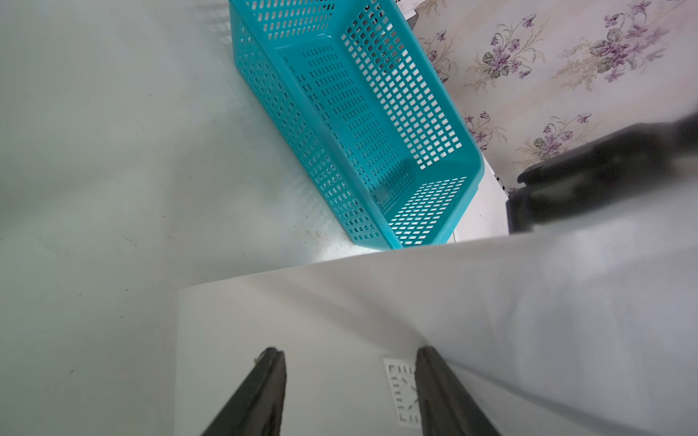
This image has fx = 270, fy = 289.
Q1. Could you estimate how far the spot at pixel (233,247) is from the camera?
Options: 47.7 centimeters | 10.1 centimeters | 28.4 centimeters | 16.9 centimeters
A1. 28.4 centimeters

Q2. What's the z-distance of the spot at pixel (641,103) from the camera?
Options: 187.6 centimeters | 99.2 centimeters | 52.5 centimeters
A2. 52.5 centimeters

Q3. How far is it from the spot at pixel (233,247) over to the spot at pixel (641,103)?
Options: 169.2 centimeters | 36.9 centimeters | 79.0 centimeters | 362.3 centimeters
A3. 79.0 centimeters

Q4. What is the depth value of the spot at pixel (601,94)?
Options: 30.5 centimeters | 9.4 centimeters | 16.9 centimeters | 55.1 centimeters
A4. 55.1 centimeters

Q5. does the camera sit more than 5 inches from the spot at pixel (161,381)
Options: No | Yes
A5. Yes

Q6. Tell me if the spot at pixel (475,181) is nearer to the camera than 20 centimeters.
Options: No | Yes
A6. No

